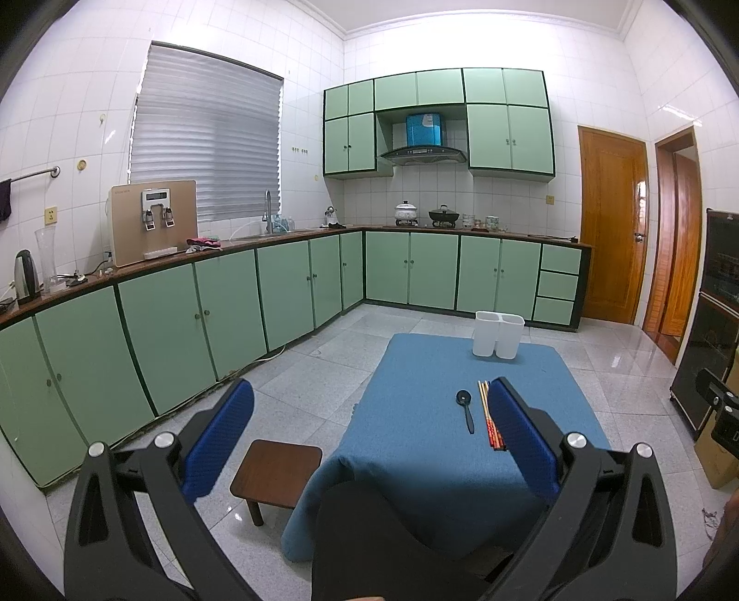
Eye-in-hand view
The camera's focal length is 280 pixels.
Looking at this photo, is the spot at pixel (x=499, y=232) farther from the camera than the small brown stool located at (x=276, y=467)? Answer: Yes
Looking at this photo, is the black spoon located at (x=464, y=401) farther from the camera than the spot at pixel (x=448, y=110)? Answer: No
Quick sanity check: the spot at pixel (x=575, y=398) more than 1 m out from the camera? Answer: No
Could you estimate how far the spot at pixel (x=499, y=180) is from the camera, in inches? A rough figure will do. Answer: In camera coordinates, the spot at pixel (x=499, y=180) has a depth of 98 in.
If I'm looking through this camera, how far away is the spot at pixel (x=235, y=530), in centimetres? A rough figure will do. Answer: Looking through the camera, the spot at pixel (x=235, y=530) is about 62 cm away.
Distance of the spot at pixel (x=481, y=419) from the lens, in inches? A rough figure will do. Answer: The camera sees the spot at pixel (x=481, y=419) at a depth of 22 in.
